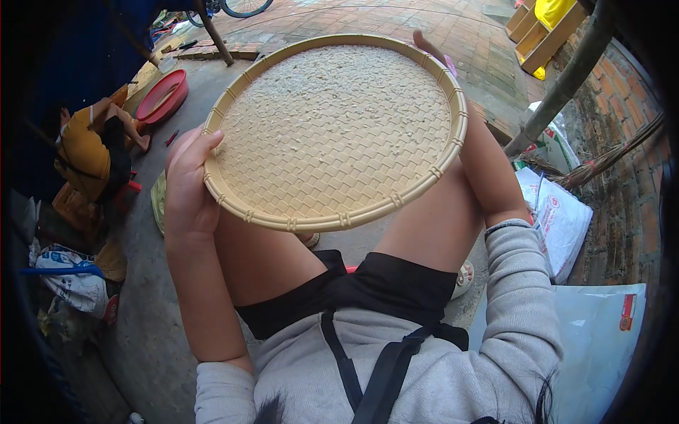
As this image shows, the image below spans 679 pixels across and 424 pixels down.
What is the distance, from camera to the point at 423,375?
0.490ft

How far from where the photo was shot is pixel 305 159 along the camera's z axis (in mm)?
175

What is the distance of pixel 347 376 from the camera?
17.2 centimetres

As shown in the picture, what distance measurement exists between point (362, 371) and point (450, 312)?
0.576 m

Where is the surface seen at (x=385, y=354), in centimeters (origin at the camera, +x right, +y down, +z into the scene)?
(4.3, 15.2, 19.0)

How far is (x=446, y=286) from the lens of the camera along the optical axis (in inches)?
13.59

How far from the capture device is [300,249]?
368 millimetres

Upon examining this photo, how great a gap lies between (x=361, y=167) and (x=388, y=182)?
2.4 centimetres

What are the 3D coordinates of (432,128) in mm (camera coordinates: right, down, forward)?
(78, -73, 172)

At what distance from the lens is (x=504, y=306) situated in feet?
0.587

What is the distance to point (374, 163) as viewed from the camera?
166 mm

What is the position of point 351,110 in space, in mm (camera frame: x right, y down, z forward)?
(6, -94, 189)

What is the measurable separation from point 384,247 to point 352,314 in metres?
0.145

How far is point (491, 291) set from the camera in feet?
0.726

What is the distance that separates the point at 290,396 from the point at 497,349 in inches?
8.30

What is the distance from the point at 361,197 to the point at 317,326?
19.9 centimetres

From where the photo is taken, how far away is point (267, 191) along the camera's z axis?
17.2 centimetres
